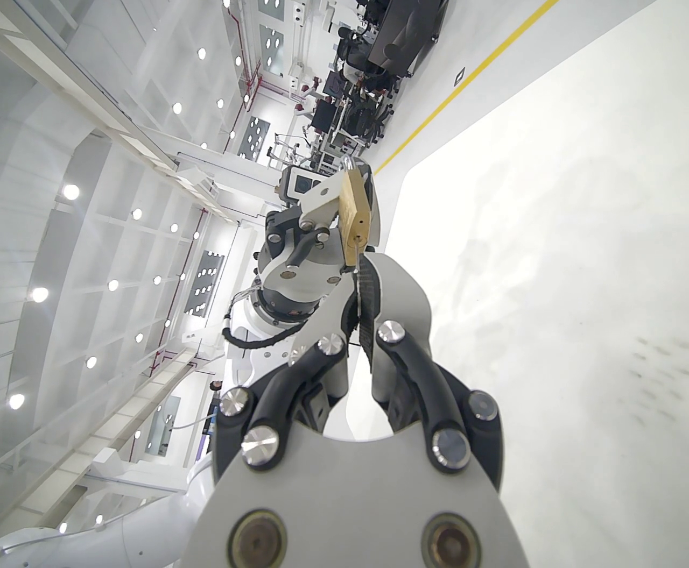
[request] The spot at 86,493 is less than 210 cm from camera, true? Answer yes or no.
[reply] no
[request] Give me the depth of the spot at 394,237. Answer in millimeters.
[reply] 597 mm
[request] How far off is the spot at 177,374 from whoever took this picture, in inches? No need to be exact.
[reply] 235 in
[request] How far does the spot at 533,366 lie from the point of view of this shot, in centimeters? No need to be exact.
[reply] 21 cm
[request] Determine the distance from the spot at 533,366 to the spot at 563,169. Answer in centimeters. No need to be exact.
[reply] 18 cm
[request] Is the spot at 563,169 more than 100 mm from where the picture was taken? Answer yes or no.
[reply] yes
